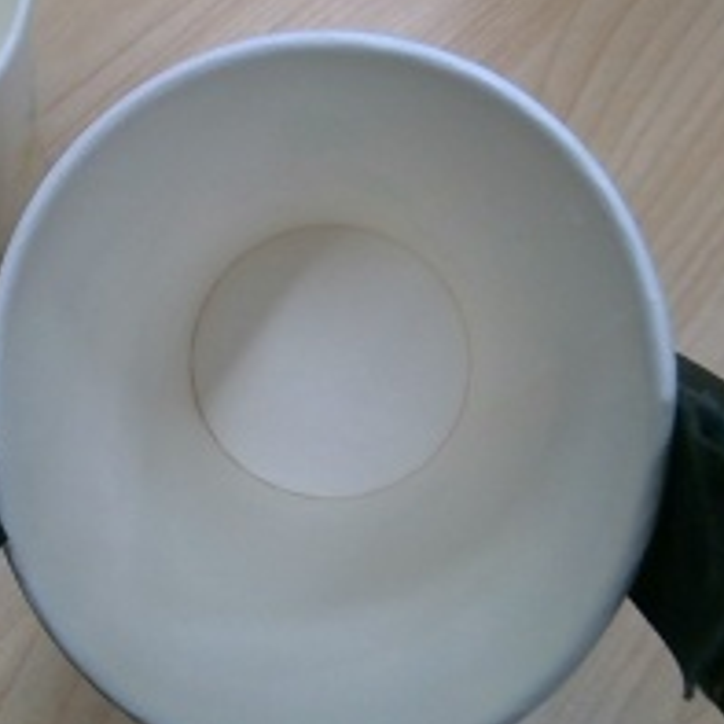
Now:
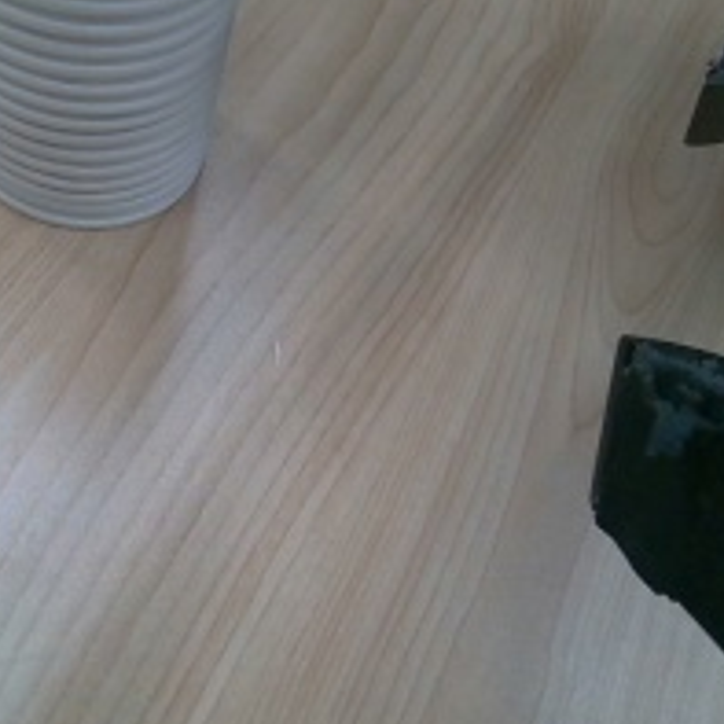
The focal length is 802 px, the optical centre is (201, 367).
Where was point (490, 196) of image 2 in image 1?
out of view
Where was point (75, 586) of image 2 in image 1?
[684, 100]
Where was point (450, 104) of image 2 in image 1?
out of view
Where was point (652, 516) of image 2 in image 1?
on the gripper
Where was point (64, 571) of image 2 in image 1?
[675, 88]
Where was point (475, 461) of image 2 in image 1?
out of view
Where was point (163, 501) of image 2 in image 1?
out of view
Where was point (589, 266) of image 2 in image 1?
out of view
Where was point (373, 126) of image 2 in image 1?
out of view
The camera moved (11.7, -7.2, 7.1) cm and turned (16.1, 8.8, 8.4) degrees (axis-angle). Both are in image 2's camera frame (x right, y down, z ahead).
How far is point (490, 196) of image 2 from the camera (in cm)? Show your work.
Same point in image 1: out of view, so can't triangulate
Depth by eye ~ 24.8 cm
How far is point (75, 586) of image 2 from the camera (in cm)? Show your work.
Same point in image 1: (684, 100)
Lens distortion: small
With the camera's turn undone = (684, 100) rotated by (-16.1, -8.8, -8.4) degrees = (485, 294)
Disparity in x = 485 - 75 = 410 px
Pixels from centre = 485 - 201 = 284 px
Depth = (focal length * move right - pixels from centre * move ahead) / disparity = (802 * 11.7 - 284 * 7.1) / 410 = (9383.4 - 2016.4) / 410 = 7367 / 410 = 18.0 cm
